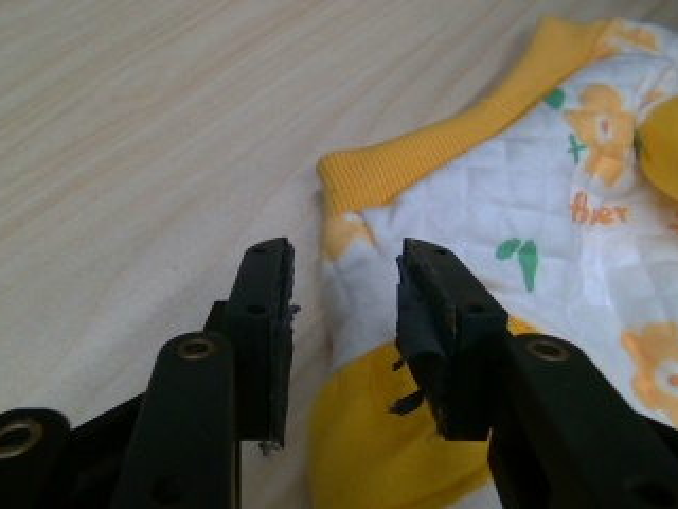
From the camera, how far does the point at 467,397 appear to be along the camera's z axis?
0.251 ft

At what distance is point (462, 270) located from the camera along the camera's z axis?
88 mm

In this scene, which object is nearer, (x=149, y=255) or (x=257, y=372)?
(x=257, y=372)

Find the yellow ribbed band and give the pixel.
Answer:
(452, 149)

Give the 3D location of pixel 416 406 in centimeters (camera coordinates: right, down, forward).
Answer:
(1.5, 3.0, 9.3)

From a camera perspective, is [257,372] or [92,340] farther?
[92,340]

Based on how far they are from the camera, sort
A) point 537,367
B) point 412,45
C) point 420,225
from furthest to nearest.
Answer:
point 412,45, point 420,225, point 537,367

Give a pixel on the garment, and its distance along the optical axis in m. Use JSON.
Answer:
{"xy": [590, 213], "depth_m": 0.139}

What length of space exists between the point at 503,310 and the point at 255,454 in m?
0.08

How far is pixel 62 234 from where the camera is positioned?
137mm

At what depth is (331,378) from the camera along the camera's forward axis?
0.12 m

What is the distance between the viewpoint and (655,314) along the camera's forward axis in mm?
129

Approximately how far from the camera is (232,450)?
5.2 cm

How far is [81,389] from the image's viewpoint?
0.400 feet

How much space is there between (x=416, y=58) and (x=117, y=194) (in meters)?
0.12

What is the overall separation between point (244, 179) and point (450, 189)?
2.62 inches

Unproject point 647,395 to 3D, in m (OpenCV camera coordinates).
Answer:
(0.078, 0.036, 0.122)

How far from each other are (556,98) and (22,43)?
0.614 feet

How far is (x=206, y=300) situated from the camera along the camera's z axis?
13.5cm
